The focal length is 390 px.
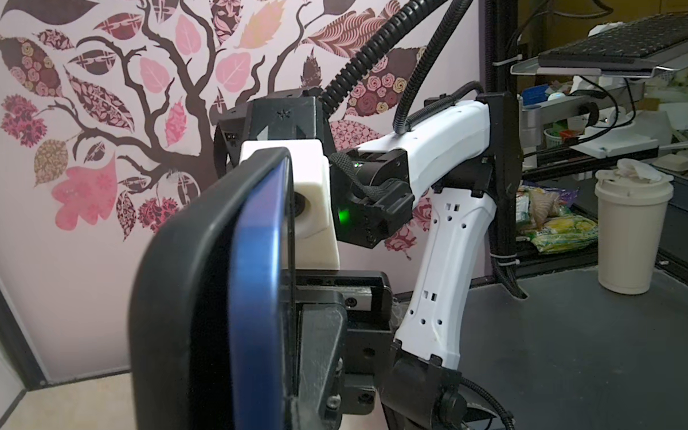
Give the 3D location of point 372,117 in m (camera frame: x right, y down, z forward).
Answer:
(0.044, -0.162, 0.696)

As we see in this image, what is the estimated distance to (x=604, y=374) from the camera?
62.4 cm

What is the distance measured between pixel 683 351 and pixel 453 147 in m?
0.502

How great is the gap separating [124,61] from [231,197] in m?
0.667

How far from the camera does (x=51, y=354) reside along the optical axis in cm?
75.8

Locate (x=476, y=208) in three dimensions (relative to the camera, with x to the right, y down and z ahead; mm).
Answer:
(142, -8, 471)

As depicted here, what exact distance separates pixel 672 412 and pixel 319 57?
648mm

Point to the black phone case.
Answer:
(177,295)

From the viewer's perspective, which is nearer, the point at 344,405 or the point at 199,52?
the point at 344,405

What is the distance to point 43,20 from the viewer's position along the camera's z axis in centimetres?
54.5

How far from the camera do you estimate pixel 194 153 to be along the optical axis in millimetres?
661

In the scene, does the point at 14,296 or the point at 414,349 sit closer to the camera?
the point at 414,349

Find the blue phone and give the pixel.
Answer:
(257, 295)

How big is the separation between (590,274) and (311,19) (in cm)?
66.9

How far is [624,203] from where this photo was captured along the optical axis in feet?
2.297

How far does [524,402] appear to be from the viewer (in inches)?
23.31

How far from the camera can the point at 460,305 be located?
1.578ft

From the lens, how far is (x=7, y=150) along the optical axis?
600 mm

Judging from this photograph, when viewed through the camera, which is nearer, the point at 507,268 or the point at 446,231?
the point at 446,231
